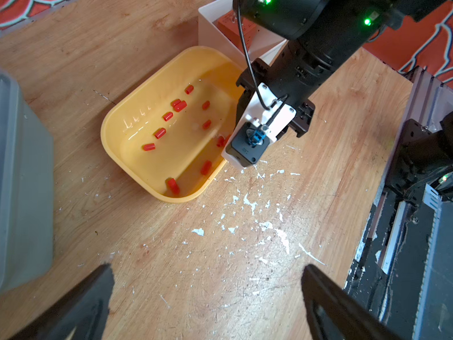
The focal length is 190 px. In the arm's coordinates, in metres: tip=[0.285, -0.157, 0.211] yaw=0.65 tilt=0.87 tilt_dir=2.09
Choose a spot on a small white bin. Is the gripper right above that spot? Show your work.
Small white bin: at (208, 33)
Where the gripper would land: (182, 258)
Offset right in the image ≈ 0.032 m
Offset up in the image ≈ 0.381 m
Image right, in the arm's axes = (cos(yaw), sin(yaw)) = (cos(0.65), sin(0.65)) = (0.796, 0.605)
Image up, in the arm's axes = (-sin(yaw), cos(yaw)) = (-0.605, 0.796)
Move = offset right × image right + offset up × image up = 0.032 × (0.796, 0.605) + 0.381 × (-0.605, 0.796) = (-0.205, 0.323) m
Target = tip + move = (0.285, -0.157) + (-0.205, 0.323) = (0.080, 0.166) m
Length of the move = √((-0.205)² + 0.323²) = 0.383 m
Lined up (within 0.02 m)? 0.383 ≥ 0.02, so no
